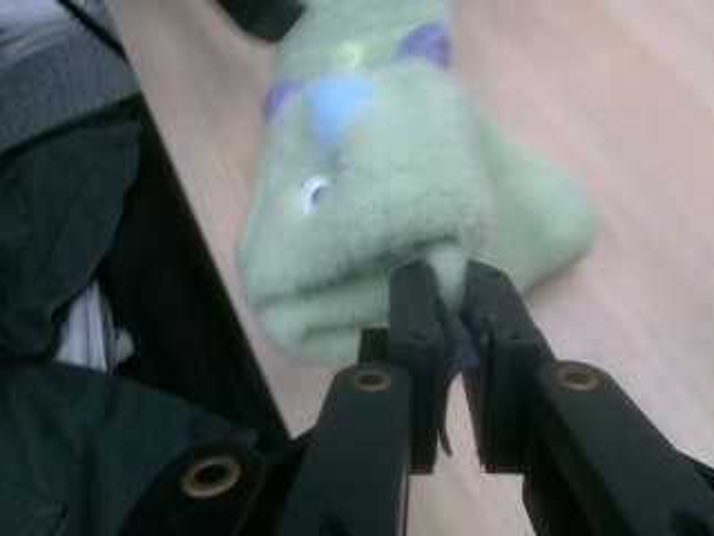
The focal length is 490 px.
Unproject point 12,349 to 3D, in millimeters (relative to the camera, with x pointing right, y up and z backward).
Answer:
(-163, -39, -244)

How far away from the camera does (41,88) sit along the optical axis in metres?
1.147

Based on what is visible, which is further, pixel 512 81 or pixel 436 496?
pixel 512 81

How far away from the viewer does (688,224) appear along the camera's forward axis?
0.508 feet

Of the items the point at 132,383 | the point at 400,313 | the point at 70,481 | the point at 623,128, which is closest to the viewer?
the point at 400,313

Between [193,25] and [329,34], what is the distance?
0.120 metres

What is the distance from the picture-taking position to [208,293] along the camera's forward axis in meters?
0.257

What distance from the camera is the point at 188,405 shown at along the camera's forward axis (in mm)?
240

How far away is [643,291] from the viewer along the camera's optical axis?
0.488 feet

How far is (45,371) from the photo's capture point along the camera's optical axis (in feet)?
0.838

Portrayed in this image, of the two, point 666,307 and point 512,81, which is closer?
point 666,307

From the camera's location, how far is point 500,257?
0.143 metres

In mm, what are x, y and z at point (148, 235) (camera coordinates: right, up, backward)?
(-112, 18, -274)

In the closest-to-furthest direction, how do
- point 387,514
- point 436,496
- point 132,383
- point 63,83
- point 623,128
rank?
point 387,514 < point 436,496 < point 623,128 < point 132,383 < point 63,83

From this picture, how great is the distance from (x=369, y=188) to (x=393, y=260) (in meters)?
0.014

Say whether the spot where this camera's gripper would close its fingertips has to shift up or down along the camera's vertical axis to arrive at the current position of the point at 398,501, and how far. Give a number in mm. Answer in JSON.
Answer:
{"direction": "down", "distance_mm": 17}

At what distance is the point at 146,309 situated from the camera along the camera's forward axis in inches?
10.37

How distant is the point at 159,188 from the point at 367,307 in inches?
8.76

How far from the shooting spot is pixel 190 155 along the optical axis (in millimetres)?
198

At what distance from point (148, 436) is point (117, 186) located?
0.141 meters

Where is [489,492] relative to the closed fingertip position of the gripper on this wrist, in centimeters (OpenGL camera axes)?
(1.9, -5.7, -2.2)

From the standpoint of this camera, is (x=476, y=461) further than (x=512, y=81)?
No

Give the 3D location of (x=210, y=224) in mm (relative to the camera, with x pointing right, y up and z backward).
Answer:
(-53, 16, -184)

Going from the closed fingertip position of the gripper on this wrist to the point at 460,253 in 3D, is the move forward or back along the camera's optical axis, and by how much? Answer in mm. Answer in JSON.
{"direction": "back", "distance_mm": 24}

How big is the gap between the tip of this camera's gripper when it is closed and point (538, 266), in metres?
0.053

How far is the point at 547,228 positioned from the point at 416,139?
0.072 meters

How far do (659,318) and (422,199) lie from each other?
10.8 cm
